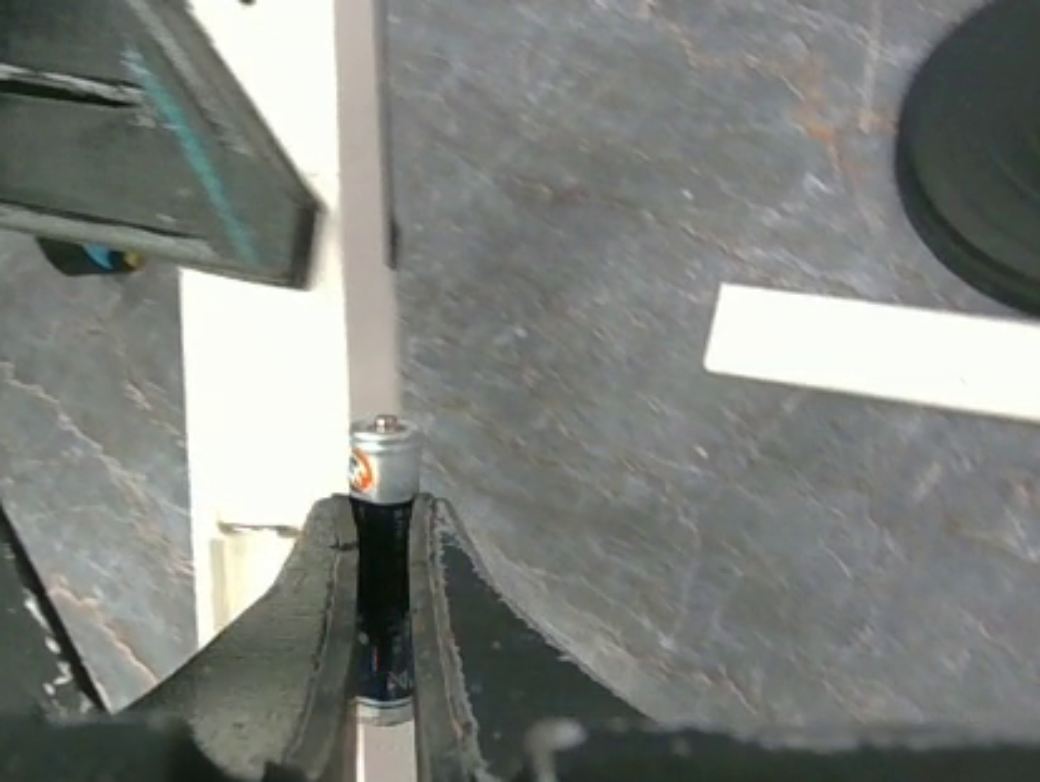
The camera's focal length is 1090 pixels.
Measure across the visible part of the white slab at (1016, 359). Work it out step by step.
True size ≈ 2.7 cm
Edges: (1009, 417), (1021, 322)
Size in the image = √((1021 − 1009)² + (417 − 322)²) = 96 px
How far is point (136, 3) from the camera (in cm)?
16.4
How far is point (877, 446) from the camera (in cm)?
30.6
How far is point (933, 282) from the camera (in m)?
0.317
